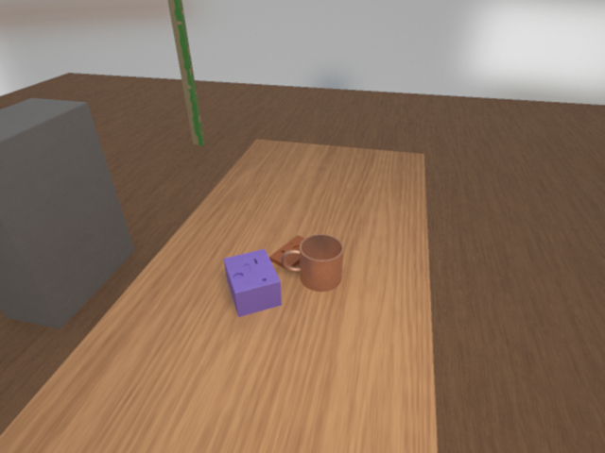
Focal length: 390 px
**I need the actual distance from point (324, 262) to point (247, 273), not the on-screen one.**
Approx. 6 in

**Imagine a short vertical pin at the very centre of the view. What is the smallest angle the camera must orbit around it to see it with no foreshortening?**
Approx. 35 degrees

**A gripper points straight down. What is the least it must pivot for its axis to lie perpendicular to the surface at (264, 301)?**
Approx. 90 degrees

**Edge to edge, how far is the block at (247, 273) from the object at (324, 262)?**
Approx. 1 in

